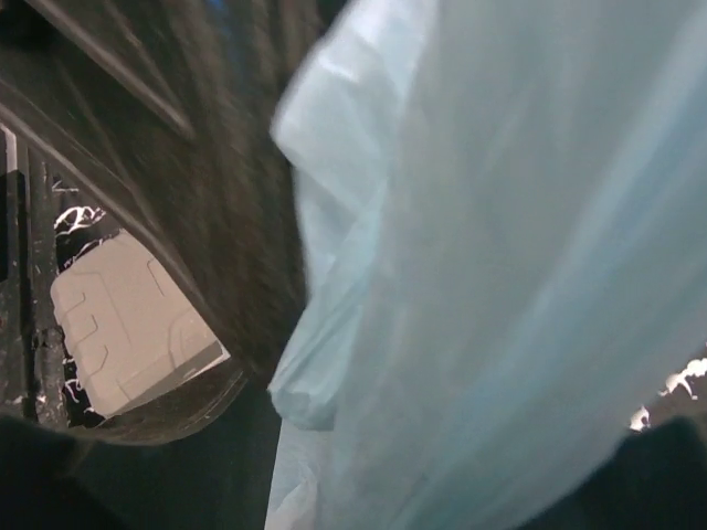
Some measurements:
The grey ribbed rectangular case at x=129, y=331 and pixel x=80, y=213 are 181 mm apart.
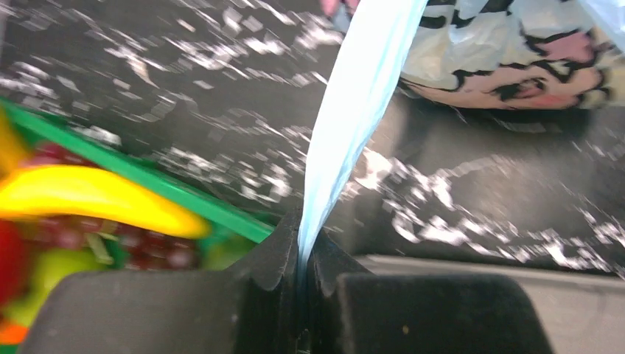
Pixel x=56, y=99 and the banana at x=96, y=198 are 187 mm apart.
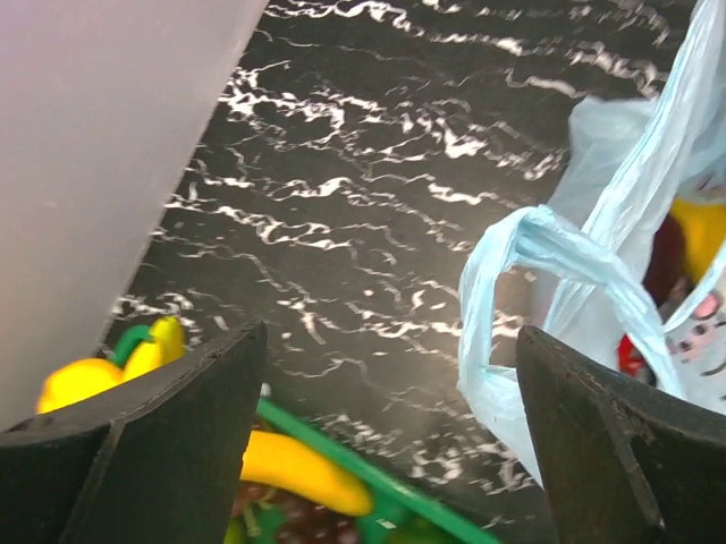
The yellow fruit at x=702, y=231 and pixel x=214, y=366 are 402 mm apart.
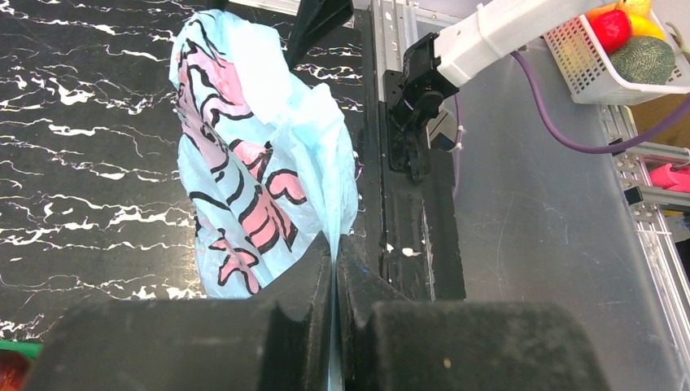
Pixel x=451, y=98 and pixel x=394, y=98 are 128 mm apart.
